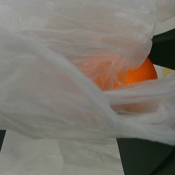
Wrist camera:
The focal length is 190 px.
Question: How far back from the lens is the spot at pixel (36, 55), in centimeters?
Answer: Approximately 19.1 centimeters

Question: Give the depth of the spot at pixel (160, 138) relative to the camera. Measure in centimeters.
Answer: Approximately 8.5 centimeters

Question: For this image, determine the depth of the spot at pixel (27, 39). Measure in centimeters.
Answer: Approximately 19.1 centimeters

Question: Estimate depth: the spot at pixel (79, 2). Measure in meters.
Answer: Approximately 0.226 meters

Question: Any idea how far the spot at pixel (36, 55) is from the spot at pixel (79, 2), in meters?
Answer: Approximately 0.088 meters

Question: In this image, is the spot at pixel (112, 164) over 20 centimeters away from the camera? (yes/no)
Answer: Yes

